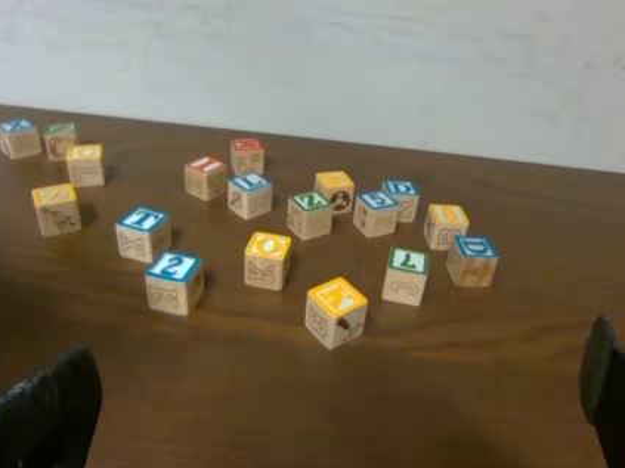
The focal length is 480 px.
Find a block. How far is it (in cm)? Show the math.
Position in the image: (336, 304)
Edges: (312, 288), (358, 334)
Span in pixels = √((358 − 312)² + (334 − 288)²) = 65 px
True span ≈ 4.4 cm
Distance from the camera = focal length × true span / span in pixels = 480 × 4.4 / 65 = 32.5 cm
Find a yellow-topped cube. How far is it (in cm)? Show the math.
Position in the image: (268, 259)
Edges: (262, 286), (271, 234)
Span in pixels = √((271 − 262)² + (286 − 234)²) = 53 px
True span ≈ 4.0 cm
Distance from the camera = focal length × true span / span in pixels = 480 × 4.0 / 53 = 36.2 cm
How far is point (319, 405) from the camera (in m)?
0.281
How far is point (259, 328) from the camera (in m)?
0.328
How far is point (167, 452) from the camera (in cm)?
24.8
